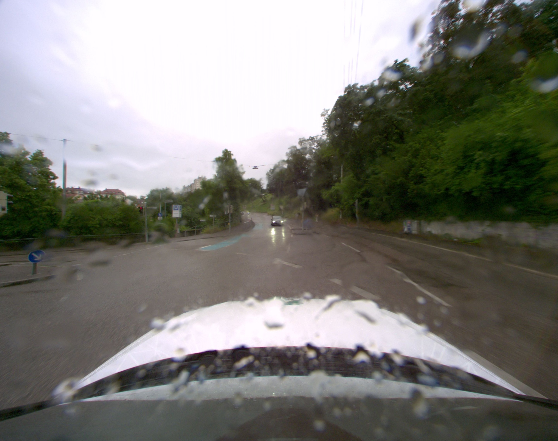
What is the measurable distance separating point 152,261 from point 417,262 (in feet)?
33.0

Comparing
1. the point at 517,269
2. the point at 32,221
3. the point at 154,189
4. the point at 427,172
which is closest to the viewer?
the point at 517,269

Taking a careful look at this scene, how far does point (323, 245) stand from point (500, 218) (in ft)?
26.2

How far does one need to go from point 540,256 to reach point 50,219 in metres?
31.2

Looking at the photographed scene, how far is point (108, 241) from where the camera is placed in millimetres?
18307

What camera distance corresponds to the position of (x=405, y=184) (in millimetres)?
15121

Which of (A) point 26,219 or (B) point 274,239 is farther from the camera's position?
(A) point 26,219

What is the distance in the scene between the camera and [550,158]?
700 cm

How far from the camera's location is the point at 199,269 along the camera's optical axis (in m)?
6.83

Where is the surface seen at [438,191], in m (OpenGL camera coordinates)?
(8.67, 1.54, -11.65)

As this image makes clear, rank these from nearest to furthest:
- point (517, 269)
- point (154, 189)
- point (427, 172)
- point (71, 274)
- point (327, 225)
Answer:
point (517, 269) < point (71, 274) < point (427, 172) < point (327, 225) < point (154, 189)

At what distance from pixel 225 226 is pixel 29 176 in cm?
1801

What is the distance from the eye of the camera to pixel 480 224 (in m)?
10.6

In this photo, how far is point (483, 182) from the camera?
9.11 metres

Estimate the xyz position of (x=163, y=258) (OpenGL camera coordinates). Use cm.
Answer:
(-531, -171, -931)

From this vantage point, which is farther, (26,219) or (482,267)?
(26,219)

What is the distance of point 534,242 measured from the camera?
8.06 meters

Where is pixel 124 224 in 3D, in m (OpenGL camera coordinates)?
(-15.21, -0.50, -20.03)

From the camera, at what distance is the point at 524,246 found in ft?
27.6

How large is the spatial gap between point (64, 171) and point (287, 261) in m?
23.1

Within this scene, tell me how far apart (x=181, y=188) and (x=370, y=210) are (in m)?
72.9

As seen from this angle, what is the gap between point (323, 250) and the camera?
9600 mm

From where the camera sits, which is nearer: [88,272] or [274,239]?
[88,272]
